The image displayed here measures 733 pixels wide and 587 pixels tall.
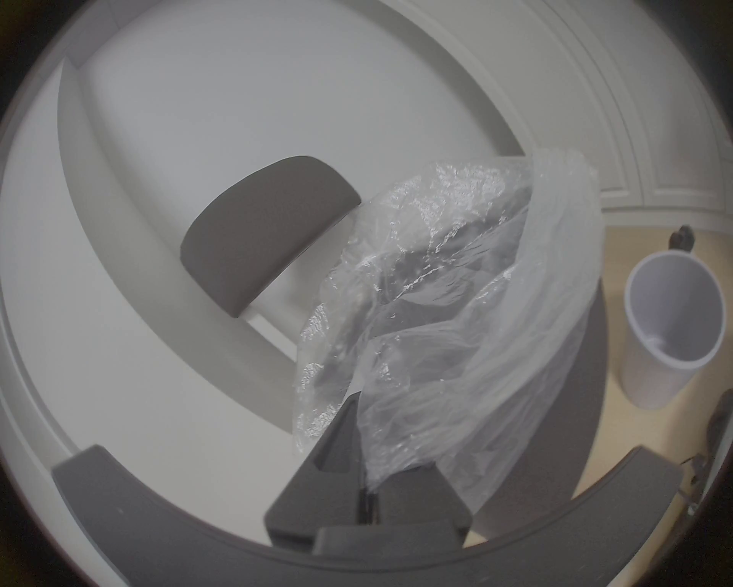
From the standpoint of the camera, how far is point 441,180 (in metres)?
0.181

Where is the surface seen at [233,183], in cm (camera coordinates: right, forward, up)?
(-36.0, 42.7, 29.9)

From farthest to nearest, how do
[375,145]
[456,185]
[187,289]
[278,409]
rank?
1. [375,145]
2. [187,289]
3. [278,409]
4. [456,185]

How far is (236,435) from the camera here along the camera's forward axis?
23.8 cm

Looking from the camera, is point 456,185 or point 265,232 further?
point 265,232

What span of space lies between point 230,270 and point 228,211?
0.372 feet

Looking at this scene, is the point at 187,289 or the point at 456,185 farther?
the point at 187,289

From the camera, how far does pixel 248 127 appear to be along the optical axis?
1.344 feet

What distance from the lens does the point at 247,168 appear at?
17.02 inches

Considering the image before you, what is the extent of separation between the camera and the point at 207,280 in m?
0.273

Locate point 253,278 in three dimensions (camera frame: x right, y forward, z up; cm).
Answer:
(-19.4, 30.9, 2.7)

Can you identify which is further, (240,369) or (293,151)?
(293,151)

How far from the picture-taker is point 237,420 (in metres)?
0.238

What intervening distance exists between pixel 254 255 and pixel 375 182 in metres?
0.427

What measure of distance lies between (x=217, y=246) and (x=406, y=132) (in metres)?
0.683

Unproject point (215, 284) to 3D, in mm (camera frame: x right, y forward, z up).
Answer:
(-249, 277, 16)

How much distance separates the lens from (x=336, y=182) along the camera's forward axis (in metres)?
0.417

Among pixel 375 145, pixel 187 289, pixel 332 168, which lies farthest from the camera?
pixel 375 145

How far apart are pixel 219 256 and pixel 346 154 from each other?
46.3 centimetres

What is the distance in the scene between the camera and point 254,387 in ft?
0.989

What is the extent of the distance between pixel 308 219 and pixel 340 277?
0.243 meters

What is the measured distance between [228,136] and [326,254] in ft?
1.531

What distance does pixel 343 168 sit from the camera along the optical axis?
52.1cm
